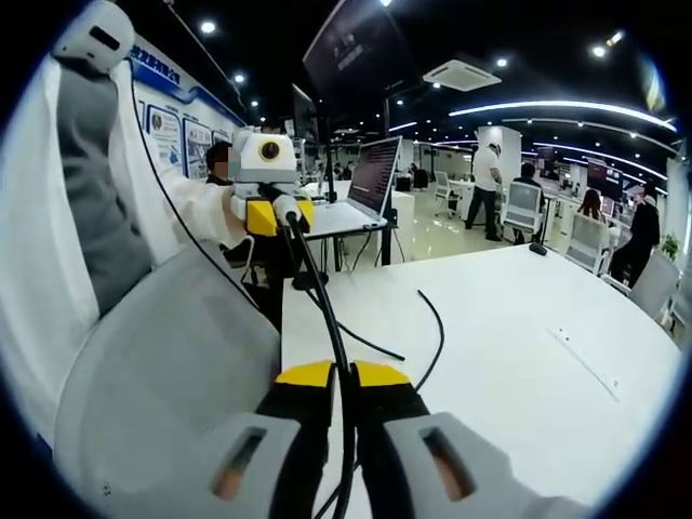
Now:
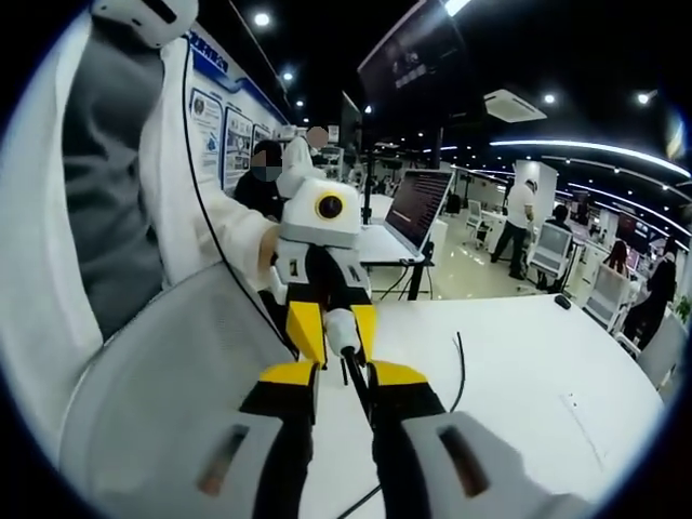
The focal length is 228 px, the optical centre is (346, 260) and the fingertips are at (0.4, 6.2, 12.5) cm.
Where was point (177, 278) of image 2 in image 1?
[161, 259]
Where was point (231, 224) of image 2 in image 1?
[196, 198]
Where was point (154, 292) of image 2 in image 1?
[143, 272]
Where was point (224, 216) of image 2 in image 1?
[189, 194]
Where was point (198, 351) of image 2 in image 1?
[186, 325]
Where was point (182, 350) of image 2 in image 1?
[171, 325]
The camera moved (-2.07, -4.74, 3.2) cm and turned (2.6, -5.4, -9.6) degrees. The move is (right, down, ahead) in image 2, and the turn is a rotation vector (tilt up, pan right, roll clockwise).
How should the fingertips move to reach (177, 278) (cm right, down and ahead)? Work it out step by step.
In image 1: (161, 259)
Lens distortion: too large to triangulate
Depth by eye ≈ 22.9 cm
Right of the camera ≈ -21.2 cm
Down from the camera ≈ 2.3 cm
From the fingertips = (right, down, depth) − fingertips = (-21.2, 2.3, 22.9) − (0.4, 6.2, 12.5) = (-21.6, -3.9, 10.4) cm
Would the fingertips close on that exact spot? no
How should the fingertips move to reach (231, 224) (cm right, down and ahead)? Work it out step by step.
In image 1: (196, 198)
Lens distortion: too large to triangulate
Depth by eye ≈ 28.2 cm
Right of the camera ≈ -15.7 cm
Down from the camera ≈ -4.9 cm
From the fingertips = (right, down, depth) − fingertips = (-15.7, -4.9, 28.2) − (0.4, 6.2, 12.5) = (-16.1, -11.1, 15.7) cm
Would the fingertips close on that exact spot? no
